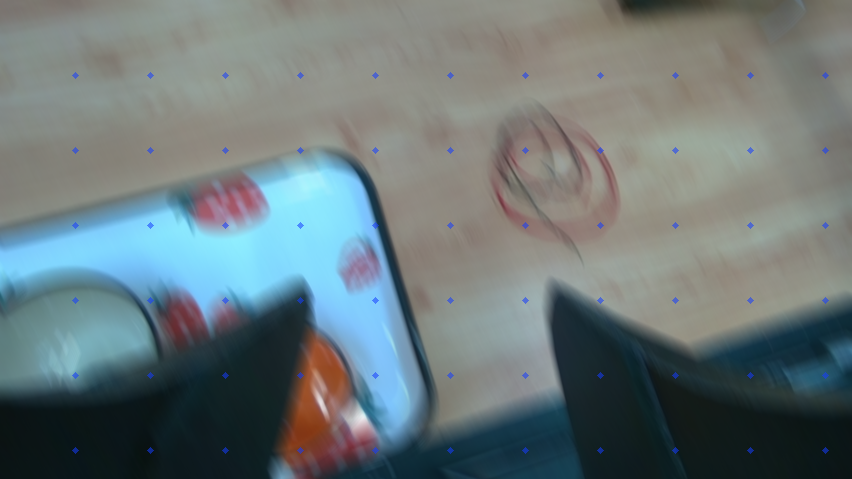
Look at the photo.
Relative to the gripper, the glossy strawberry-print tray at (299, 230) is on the left.
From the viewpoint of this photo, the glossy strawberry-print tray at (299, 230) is 40cm away.
